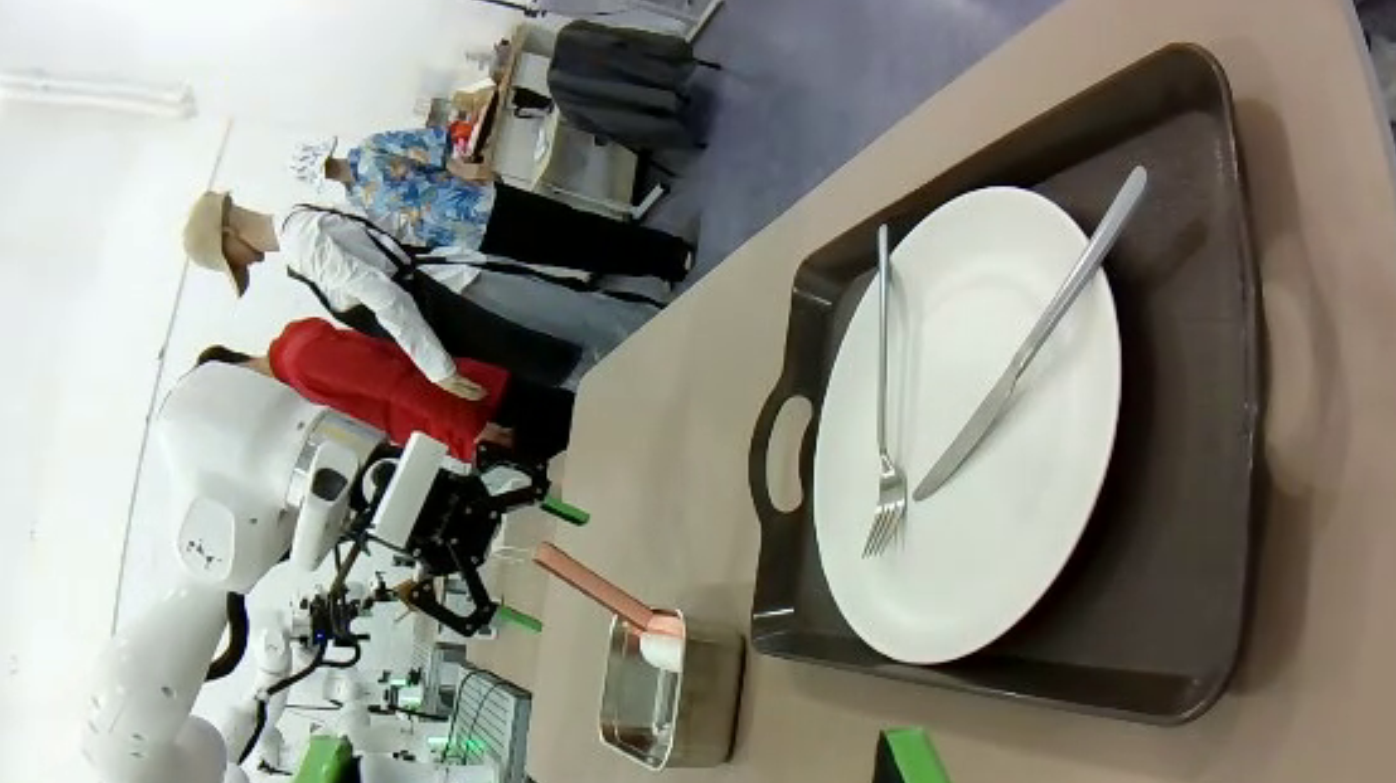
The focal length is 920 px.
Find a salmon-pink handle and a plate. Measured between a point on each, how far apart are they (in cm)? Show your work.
Salmon-pink handle: pixel (550, 560), depth ≈ 71.5 cm
Plate: pixel (981, 265), depth ≈ 46.2 cm
Difference across the image ≈ 30.7 cm
Depth difference = 71.5 − 46.2 = 25.3 cm
Distance = √(difference across the image² + depth difference²) = √(30.7² + 25.3²) = 39.8 cm
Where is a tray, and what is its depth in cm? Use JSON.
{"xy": [1132, 635], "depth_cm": 34.9}
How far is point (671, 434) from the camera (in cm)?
93.8
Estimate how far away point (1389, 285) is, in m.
0.243
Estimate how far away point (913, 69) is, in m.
2.185
